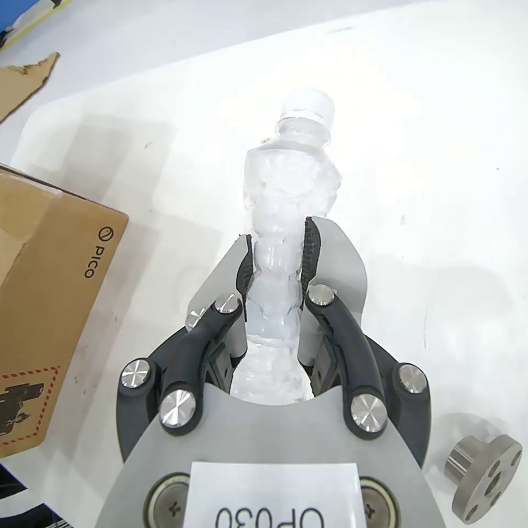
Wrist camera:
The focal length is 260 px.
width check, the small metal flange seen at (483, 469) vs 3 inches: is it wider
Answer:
No
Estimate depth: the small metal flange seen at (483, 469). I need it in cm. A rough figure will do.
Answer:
Approximately 13 centimetres
